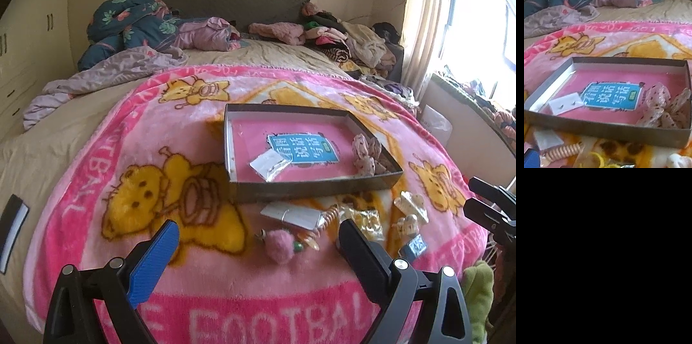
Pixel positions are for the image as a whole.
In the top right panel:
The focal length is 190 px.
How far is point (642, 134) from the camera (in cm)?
27.0
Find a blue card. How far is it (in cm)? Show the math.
Location: (611, 97)
Endpoints: (580, 93), (639, 97)
Size in the image = √((639 - 580)² + (97 - 93)²) = 59 px
Real size ≈ 12.7 cm
Distance from the camera = focal length × real size / size in the image = 190 × 12.7 / 59 = 40.9 cm
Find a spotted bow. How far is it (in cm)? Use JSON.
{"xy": [664, 109], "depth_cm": 31.6}
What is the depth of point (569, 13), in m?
1.03
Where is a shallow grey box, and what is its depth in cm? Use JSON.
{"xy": [605, 130], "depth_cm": 28.8}
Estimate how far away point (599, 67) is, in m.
0.49
